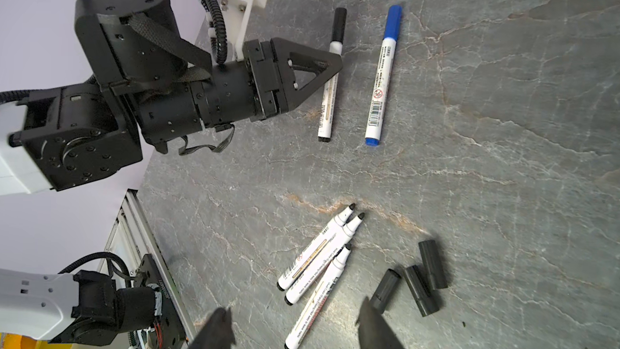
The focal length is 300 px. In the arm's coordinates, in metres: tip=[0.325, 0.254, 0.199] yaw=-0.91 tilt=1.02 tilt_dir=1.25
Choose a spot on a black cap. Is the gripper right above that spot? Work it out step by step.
Black cap: at (428, 249)
Where the gripper would land: (454, 285)
Gap right in the picture ~ -0.012 m
Gap up in the picture ~ 0.025 m
Picture right, in the arm's axes = (cos(yaw), sin(yaw)) = (cos(-0.91), sin(-0.91)) = (0.614, -0.790)
Picture up, in the arm's axes = (-sin(yaw), cos(yaw)) = (0.790, 0.614)
Move = gap right * picture right + gap up * picture up = -0.012 * (0.614, -0.790) + 0.025 * (0.790, 0.614) = (0.012, 0.025) m
Target = tip + move = (0.325, 0.254) + (0.012, 0.025) = (0.337, 0.279) m
Distance to move = sqrt(0.012**2 + 0.025**2) = 0.028 m
Lined up (within 0.02 m)? 0.028 >= 0.02, so no
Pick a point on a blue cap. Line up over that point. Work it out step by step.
Blue cap: at (393, 17)
Where the gripper would land: (454, 285)
Gap right in the picture ~ -0.016 m
Gap up in the picture ~ 0.238 m
Picture right, in the arm's axes = (cos(yaw), sin(yaw)) = (cos(-0.91), sin(-0.91)) = (0.614, -0.790)
Picture up, in the arm's axes = (-sin(yaw), cos(yaw)) = (0.790, 0.614)
Move = gap right * picture right + gap up * picture up = -0.016 * (0.614, -0.790) + 0.238 * (0.790, 0.614) = (0.178, 0.159) m
Target = tip + move = (0.325, 0.254) + (0.178, 0.159) = (0.503, 0.413) m
Distance to move = sqrt(0.178**2 + 0.159**2) = 0.239 m
Lined up before the move (within 0.02 m)? 0.239 >= 0.02, so no
